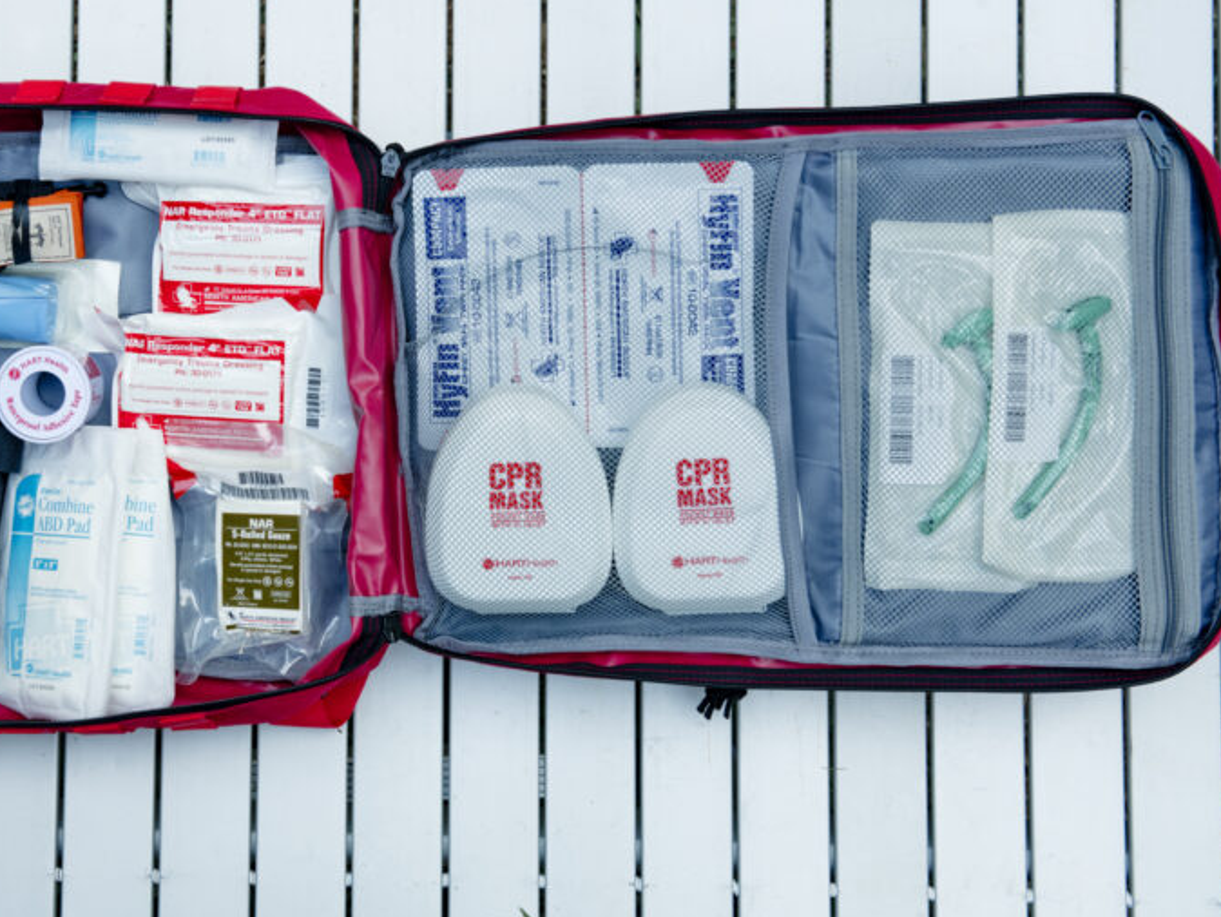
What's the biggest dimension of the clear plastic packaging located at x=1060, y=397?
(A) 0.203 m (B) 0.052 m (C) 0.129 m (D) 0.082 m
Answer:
(A) 0.203 m
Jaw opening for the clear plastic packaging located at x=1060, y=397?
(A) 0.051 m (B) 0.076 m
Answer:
(B) 0.076 m
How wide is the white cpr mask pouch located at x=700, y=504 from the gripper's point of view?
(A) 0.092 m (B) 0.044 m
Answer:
(A) 0.092 m
